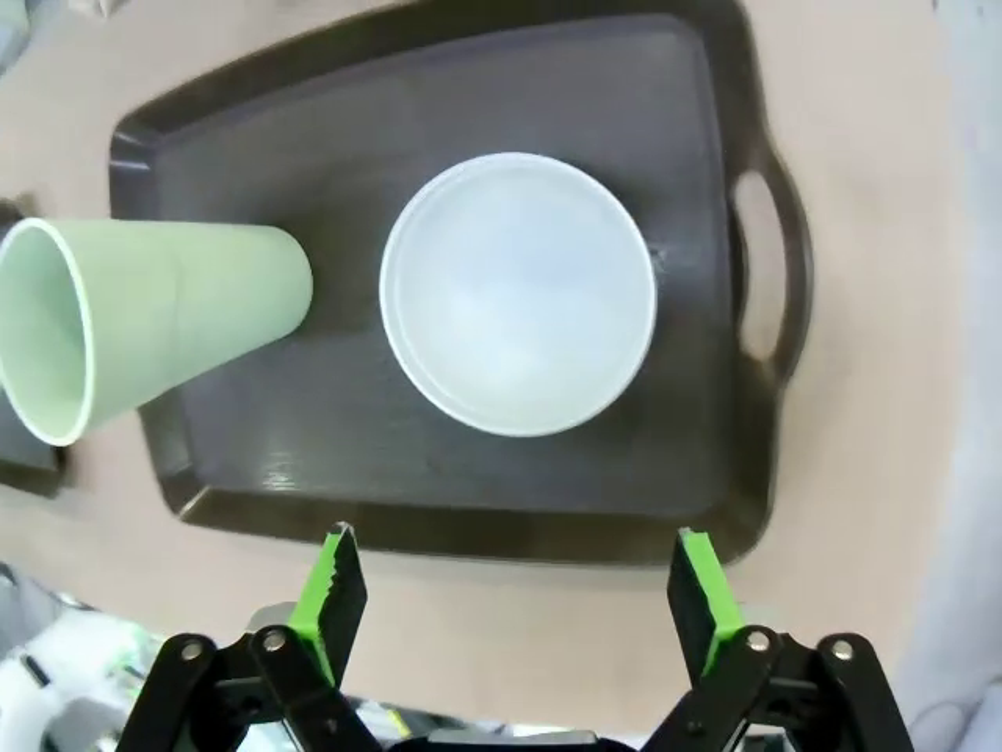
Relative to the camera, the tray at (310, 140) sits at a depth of 28.2 centimetres.
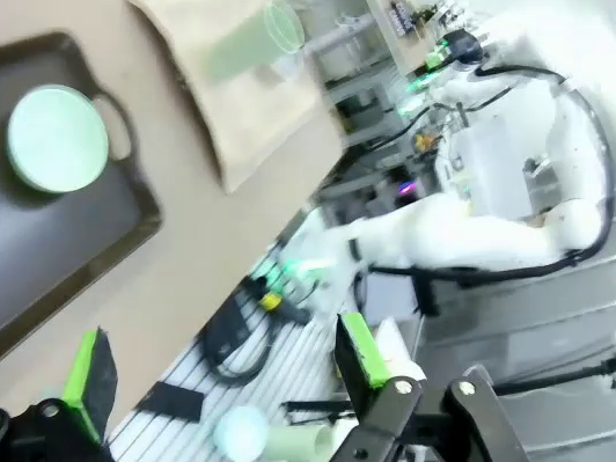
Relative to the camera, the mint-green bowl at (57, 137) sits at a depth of 40.0 centimetres.
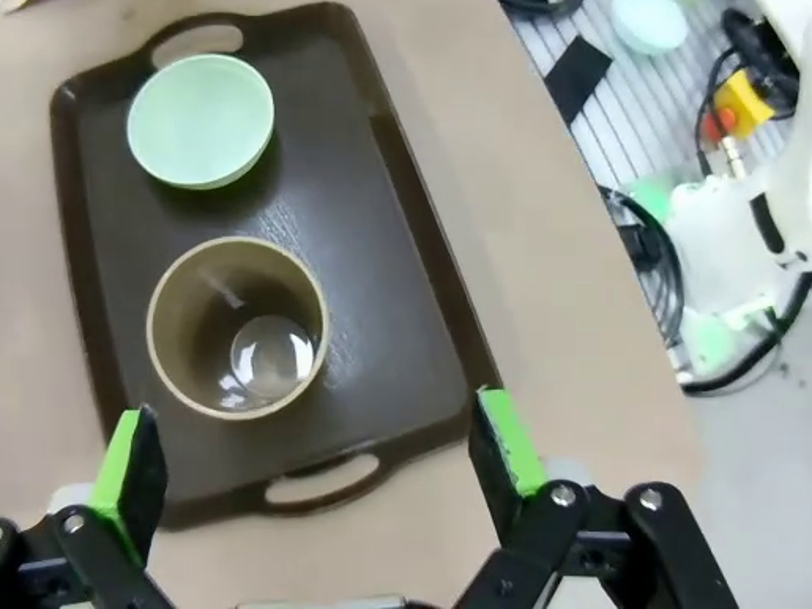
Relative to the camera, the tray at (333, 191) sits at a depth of 45.8 centimetres.
